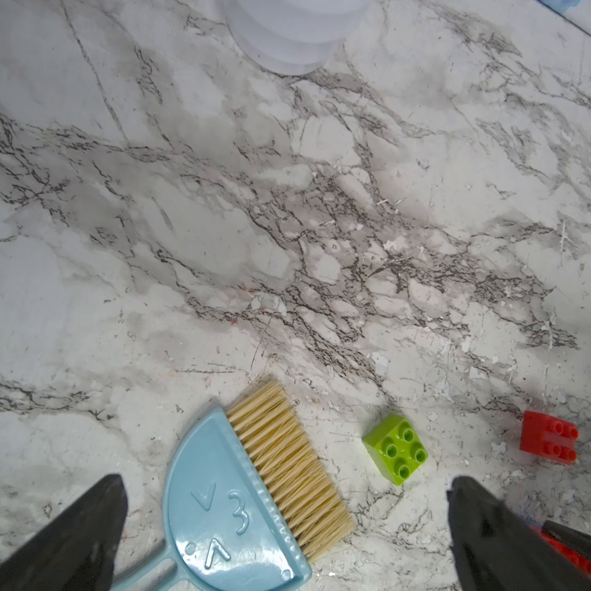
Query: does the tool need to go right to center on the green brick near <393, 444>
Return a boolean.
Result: True
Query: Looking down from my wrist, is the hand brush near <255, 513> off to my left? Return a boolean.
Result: True
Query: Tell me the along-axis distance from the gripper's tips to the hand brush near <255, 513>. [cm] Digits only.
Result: 7.2
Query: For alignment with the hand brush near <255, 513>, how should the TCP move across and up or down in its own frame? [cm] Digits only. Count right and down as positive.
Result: [-1.9, 12.5]
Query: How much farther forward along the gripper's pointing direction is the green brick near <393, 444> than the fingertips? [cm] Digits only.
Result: 10.0
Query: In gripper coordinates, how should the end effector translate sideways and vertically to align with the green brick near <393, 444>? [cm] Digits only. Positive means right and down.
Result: [7.5, 9.7]
